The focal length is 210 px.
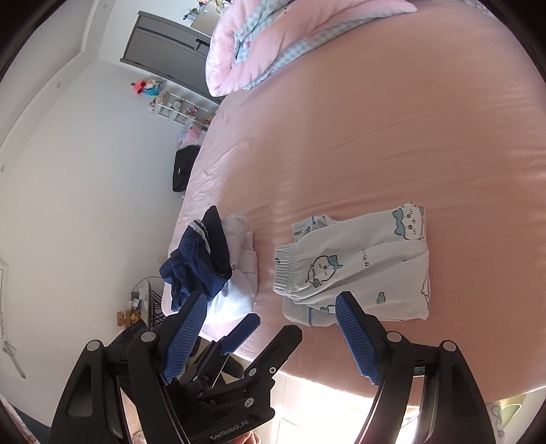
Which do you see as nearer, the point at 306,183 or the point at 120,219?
the point at 306,183

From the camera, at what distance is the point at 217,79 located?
24.32 inches

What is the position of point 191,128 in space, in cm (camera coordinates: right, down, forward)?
(-95.5, -127.3, 209.9)

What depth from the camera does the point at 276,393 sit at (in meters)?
0.728

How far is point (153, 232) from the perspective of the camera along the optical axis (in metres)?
1.934

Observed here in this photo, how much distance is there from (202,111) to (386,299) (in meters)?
3.084

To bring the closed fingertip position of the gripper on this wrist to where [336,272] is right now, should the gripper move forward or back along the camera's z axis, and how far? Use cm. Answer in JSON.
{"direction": "forward", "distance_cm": 5.1}

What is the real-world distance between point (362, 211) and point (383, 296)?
0.389 feet

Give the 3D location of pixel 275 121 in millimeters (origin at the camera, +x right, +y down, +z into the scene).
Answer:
(9, -310, 503)

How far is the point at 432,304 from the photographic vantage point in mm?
149

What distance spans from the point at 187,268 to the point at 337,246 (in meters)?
0.271

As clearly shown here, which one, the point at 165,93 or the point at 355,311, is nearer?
the point at 355,311

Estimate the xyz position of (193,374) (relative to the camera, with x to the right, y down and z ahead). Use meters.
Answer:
(-0.078, 0.136, 0.164)

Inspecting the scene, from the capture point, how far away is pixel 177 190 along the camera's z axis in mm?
2066

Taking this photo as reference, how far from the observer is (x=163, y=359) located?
60mm

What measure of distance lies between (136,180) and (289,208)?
7.289 ft

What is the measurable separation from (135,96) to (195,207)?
8.499ft

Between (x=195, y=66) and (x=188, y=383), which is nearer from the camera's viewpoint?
(x=188, y=383)

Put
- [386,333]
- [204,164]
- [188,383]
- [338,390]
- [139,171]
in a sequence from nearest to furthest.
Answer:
[386,333]
[188,383]
[338,390]
[204,164]
[139,171]

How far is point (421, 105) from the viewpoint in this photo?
19.6 centimetres

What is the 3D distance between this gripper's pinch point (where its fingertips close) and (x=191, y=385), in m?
0.122

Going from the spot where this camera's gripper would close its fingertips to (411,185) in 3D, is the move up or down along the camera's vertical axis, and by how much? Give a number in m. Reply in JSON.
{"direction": "up", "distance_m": 0.095}

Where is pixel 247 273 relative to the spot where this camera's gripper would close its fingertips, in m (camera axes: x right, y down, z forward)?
(-0.042, 0.025, 0.218)

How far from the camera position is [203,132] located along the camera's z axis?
2.233 meters

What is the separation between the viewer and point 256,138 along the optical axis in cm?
56.0

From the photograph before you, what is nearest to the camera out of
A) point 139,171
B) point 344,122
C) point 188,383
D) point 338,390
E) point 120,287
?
point 188,383

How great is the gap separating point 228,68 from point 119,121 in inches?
86.73
